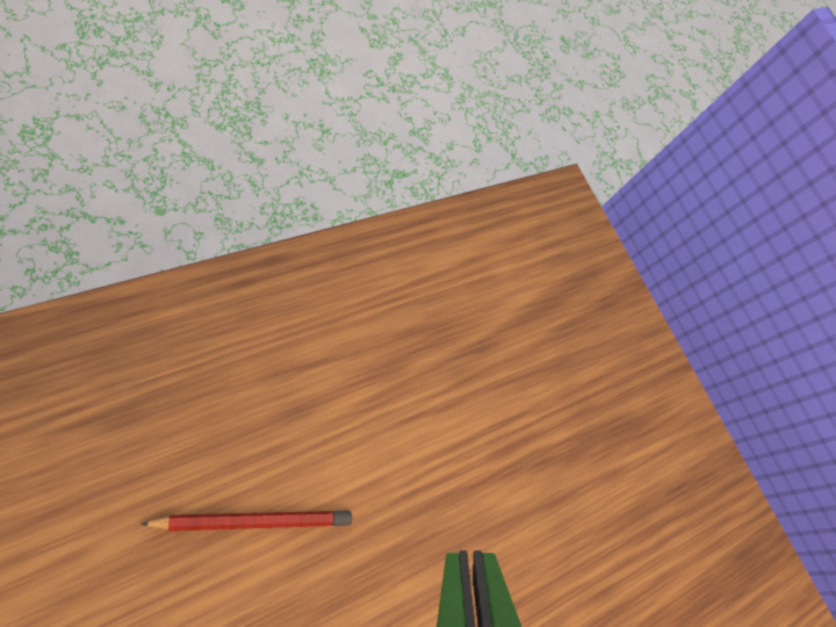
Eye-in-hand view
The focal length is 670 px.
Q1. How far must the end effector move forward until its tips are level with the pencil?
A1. 22.9 cm.

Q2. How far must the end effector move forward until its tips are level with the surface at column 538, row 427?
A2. 32.6 cm.

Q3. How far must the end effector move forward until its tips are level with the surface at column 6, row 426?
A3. 23.5 cm.

